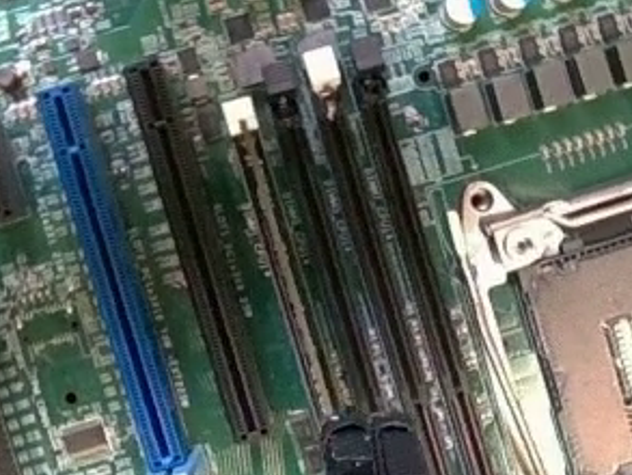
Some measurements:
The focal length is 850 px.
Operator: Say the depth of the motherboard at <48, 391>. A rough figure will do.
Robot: Around 201 mm.
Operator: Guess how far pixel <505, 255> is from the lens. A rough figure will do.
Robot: Around 200 mm.
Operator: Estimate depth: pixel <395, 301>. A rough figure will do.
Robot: Around 200 mm.
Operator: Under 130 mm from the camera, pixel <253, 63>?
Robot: No.
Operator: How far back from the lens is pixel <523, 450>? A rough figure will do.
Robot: Around 205 mm.
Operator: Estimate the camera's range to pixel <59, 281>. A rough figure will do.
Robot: Around 200 mm.
